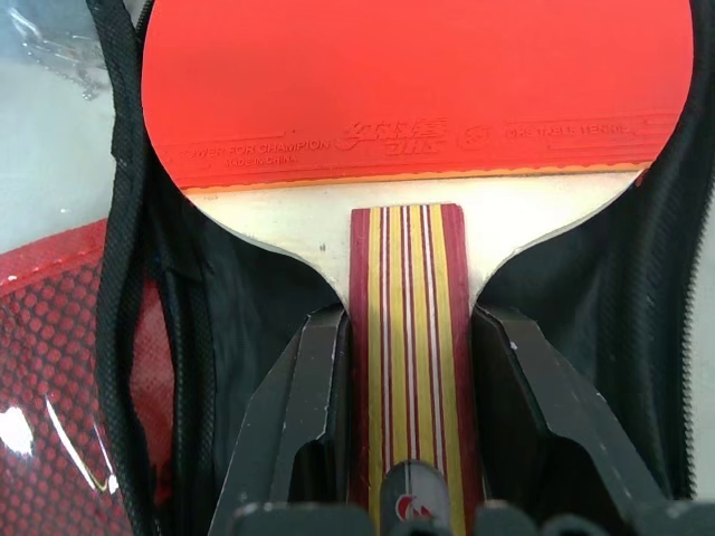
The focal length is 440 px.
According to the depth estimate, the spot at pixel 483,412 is 80 mm from the camera.
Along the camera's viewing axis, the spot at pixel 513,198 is 99 mm out.
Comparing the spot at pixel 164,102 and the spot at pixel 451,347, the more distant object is the spot at pixel 164,102.
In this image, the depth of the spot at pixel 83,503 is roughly 115 mm.
